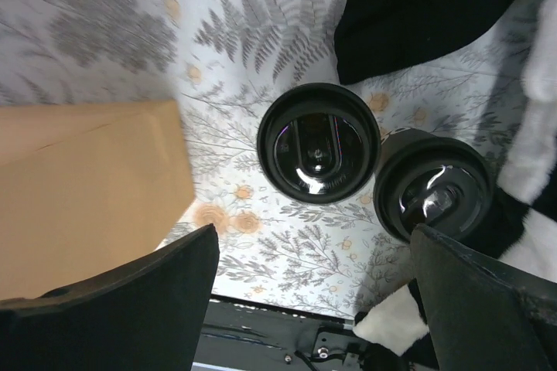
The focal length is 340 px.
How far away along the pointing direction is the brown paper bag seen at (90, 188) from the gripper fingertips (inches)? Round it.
2 inches.
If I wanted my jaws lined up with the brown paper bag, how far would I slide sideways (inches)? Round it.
6 inches to the left.
